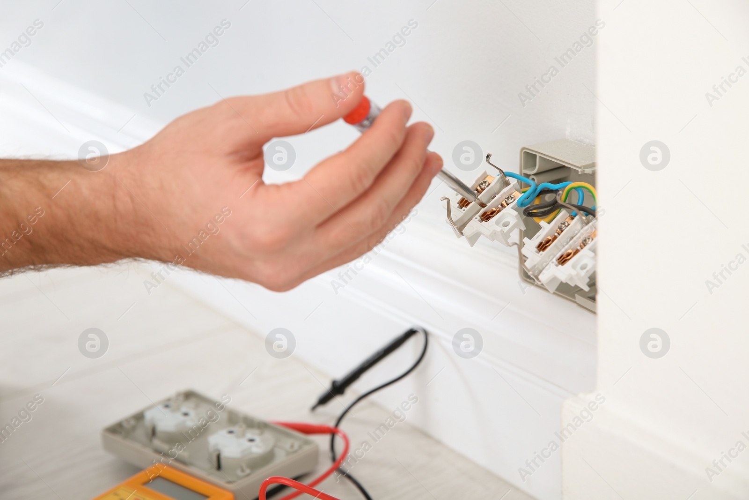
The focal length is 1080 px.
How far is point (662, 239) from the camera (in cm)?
40.7
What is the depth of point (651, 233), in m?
0.410
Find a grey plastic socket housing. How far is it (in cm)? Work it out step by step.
Pixel: (556, 172)
Opposite edges: (555, 140), (565, 297)
Apparent size = sqrt((565 - 555)^2 + (297 - 140)^2) = 157 px
True size ≈ 7.5 cm
Distance = focal length * true size / apparent size = 1080 * 7.5 / 157 = 51.6 cm
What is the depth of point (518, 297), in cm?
56.4
